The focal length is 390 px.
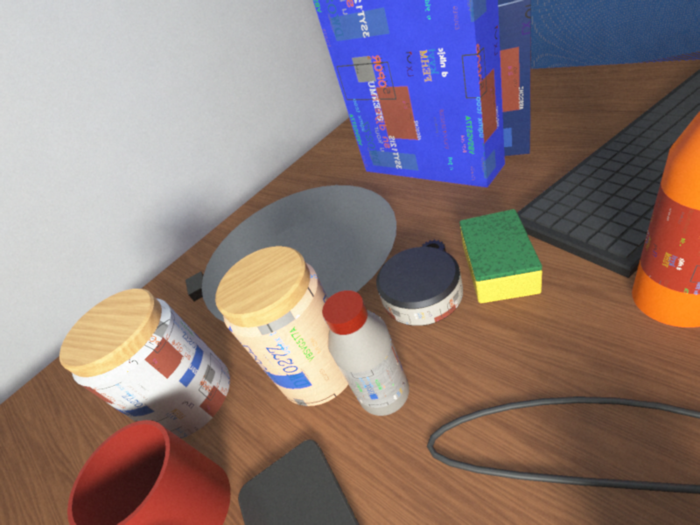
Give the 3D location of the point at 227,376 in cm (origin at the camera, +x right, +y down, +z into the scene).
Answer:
(-12.6, 11.8, 39.8)

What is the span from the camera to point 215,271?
524 millimetres

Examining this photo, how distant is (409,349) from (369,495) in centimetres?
12.8

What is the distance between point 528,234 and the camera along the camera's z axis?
422mm

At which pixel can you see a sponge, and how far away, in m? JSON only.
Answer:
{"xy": [500, 256], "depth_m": 0.366}

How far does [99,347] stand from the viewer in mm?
301

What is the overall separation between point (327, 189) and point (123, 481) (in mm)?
425

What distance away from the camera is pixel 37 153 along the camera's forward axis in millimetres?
538

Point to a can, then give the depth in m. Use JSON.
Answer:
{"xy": [420, 285], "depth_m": 0.374}

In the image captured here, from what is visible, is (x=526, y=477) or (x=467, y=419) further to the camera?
(x=467, y=419)

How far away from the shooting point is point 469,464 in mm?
279

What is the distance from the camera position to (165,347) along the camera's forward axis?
0.32 m

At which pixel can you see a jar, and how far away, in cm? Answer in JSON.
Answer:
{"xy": [146, 362], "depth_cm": 30.8}

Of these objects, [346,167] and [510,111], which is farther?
[346,167]

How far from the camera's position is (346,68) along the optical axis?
516 mm

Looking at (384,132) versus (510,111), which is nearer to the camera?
(510,111)

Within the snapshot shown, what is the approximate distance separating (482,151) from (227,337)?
0.38 metres

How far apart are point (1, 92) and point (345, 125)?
537 mm

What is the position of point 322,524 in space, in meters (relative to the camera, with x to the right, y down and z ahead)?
(-0.020, 0.188, 0.276)

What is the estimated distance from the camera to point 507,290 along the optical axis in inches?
14.36
